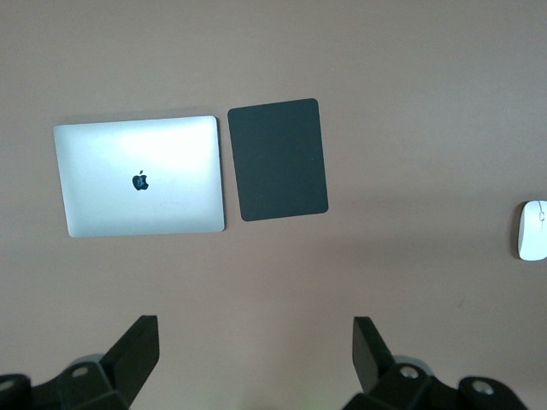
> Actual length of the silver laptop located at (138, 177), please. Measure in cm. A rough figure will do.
30 centimetres.
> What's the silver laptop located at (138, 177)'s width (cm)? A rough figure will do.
21 centimetres.
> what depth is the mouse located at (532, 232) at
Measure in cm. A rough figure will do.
59 centimetres.
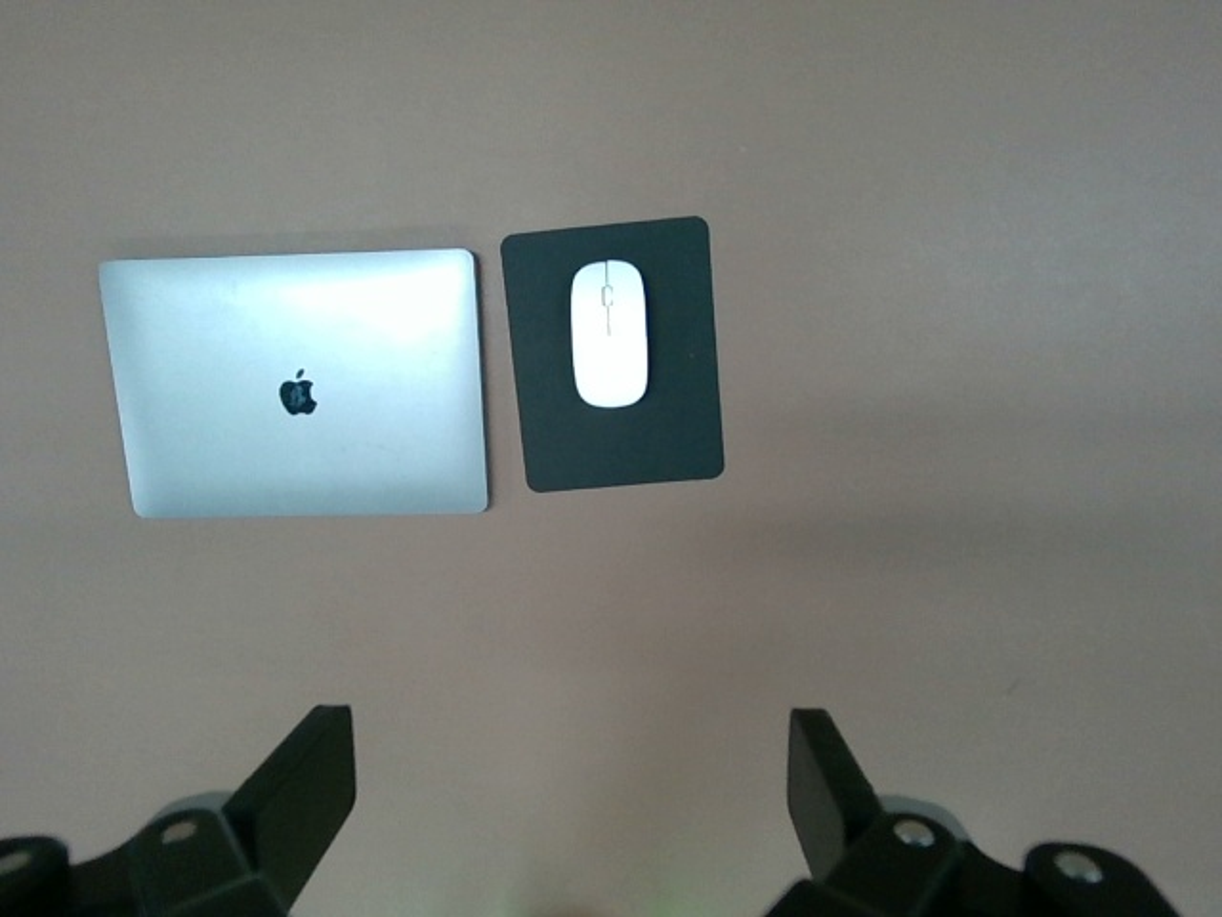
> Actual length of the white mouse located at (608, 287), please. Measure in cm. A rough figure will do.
11 centimetres.
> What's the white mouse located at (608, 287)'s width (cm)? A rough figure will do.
6 centimetres.
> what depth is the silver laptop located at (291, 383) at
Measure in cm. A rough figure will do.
60 centimetres.
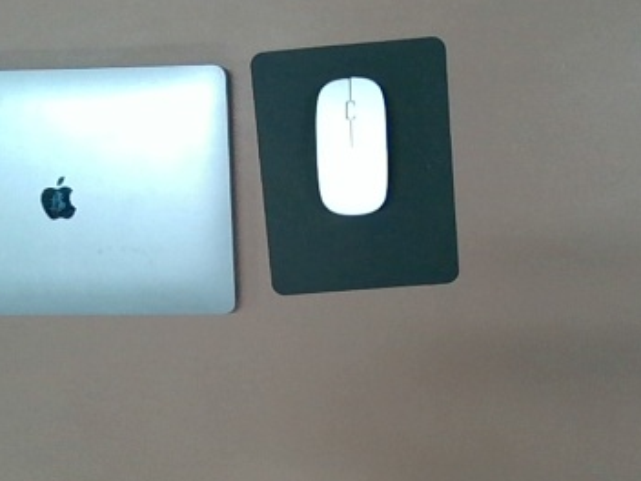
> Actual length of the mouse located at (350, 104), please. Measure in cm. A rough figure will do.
11 centimetres.
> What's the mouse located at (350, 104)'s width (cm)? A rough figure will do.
6 centimetres.
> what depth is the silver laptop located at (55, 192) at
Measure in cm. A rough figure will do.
61 centimetres.
